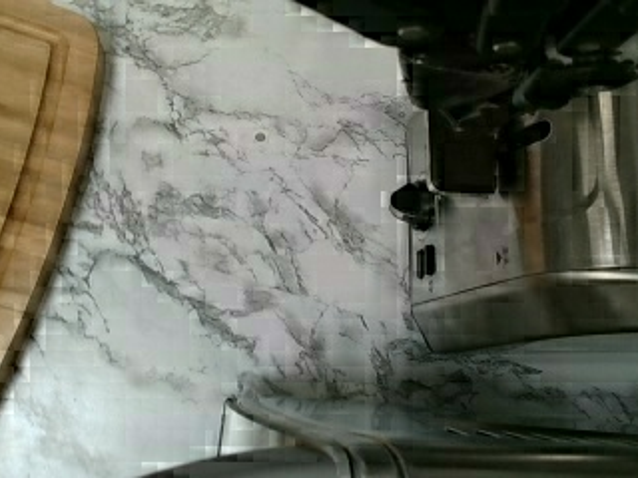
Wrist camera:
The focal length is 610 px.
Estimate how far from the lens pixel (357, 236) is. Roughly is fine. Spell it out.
Fifteen inches.
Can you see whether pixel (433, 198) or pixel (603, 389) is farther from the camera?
Pixel (603, 389).
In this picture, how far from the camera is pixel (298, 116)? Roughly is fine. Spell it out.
Fifteen inches.
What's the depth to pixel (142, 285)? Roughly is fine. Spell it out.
Fourteen inches.
